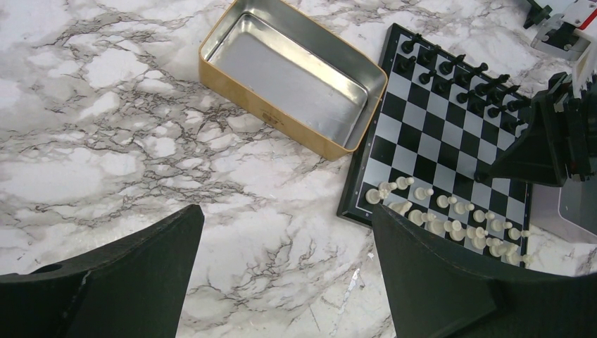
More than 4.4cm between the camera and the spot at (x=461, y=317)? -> yes
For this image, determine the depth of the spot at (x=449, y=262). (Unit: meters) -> 0.078m
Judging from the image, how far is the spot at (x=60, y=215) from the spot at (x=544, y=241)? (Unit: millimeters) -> 618mm
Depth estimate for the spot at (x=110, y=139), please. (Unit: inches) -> 11.9in
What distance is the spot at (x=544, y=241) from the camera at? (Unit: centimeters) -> 45.4cm
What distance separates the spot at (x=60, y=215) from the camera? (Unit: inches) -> 10.9in
